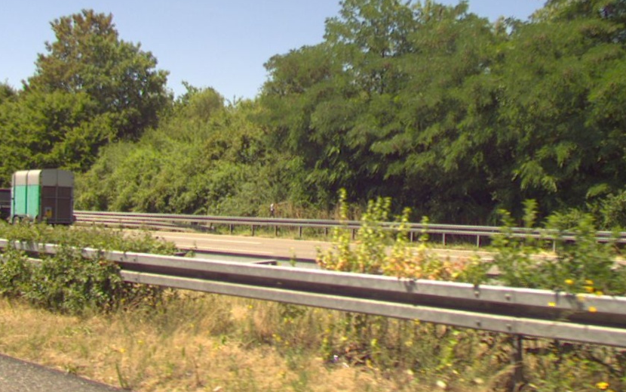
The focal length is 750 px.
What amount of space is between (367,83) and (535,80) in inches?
314

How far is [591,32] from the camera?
90.9ft

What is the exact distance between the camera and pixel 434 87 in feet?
92.0

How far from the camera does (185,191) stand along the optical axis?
39426mm

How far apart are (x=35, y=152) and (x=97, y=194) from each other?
22.2m

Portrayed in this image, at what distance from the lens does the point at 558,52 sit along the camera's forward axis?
2663 cm

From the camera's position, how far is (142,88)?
54.4 metres

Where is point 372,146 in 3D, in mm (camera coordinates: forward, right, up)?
(29194, 2275, 1859)

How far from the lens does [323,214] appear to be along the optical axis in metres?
33.4

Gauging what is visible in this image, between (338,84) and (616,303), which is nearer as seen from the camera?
(616,303)

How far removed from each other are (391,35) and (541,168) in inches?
387

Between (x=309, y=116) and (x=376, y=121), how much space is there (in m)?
3.79

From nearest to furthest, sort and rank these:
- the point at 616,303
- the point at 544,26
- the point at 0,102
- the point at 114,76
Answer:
the point at 616,303 < the point at 544,26 < the point at 114,76 < the point at 0,102

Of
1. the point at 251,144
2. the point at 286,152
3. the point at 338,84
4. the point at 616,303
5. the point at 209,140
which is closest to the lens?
the point at 616,303

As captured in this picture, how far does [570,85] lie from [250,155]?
17990mm

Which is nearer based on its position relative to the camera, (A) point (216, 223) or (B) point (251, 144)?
(A) point (216, 223)

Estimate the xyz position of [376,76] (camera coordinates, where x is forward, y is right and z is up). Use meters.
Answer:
(36.20, 2.99, 5.55)

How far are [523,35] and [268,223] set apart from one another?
12499mm

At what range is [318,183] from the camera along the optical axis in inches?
1372

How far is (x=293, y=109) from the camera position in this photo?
35.4 m

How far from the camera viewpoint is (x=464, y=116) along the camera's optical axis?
2802 centimetres

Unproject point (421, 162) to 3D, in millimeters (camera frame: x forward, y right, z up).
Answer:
(28219, 3968, 1245)

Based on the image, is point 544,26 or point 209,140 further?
point 209,140
